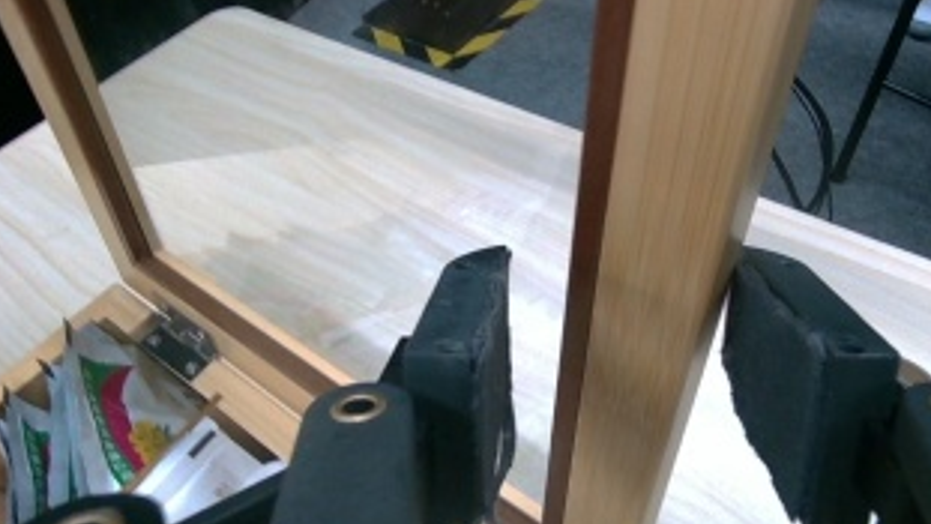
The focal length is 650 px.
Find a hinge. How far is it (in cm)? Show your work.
Position in the image: (178, 342)
Edge pixels: (163, 365), (192, 323)
Size in the image = √((192 - 163)² + (365 - 323)²) = 51 px
Physical size ≈ 1.9 cm
Distance = focal length × physical size / size in the image = 650 × 1.9 / 51 = 24.2 cm
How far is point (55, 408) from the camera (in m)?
0.22
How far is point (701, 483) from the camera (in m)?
0.26
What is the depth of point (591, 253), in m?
0.09
